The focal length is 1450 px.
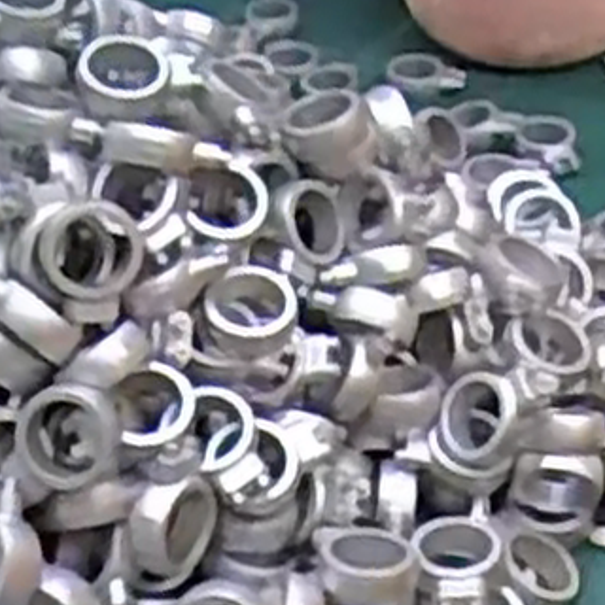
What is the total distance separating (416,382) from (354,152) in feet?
0.234

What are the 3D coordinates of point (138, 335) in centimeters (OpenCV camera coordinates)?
(-4.3, 0.9, 38.0)

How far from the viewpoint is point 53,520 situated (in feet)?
1.229

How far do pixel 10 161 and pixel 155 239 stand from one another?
0.052 meters

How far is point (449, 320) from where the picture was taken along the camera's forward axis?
0.431 meters

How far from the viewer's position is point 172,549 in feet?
1.223

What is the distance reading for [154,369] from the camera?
1.268ft

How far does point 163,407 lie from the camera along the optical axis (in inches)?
15.62

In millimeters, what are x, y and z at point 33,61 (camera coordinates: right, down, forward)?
(-78, -70, 421)

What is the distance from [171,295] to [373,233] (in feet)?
0.268

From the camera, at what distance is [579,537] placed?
0.425 m

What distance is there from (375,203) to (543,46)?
233 mm

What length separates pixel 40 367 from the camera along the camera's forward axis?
38.1cm

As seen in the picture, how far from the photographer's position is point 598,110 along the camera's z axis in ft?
1.977

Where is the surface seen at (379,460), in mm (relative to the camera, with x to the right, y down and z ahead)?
(23, 47, 434)

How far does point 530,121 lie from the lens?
0.587 meters

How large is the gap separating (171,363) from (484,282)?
109mm

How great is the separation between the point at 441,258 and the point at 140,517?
0.430 ft
